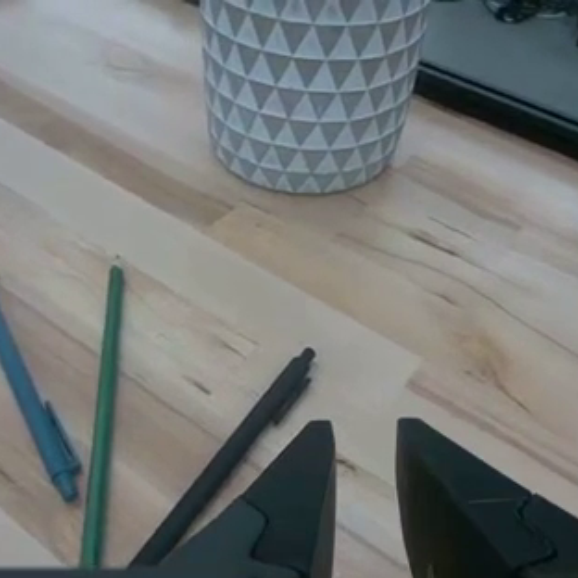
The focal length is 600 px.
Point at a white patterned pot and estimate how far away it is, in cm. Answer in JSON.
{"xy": [310, 84], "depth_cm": 32.2}
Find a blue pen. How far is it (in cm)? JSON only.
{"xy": [25, 388], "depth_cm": 27.5}
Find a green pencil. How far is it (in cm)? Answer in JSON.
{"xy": [99, 417], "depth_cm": 27.0}
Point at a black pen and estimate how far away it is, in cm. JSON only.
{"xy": [232, 462], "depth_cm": 25.7}
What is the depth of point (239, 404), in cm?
28.3
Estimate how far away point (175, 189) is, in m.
0.381
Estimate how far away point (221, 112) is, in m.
0.363
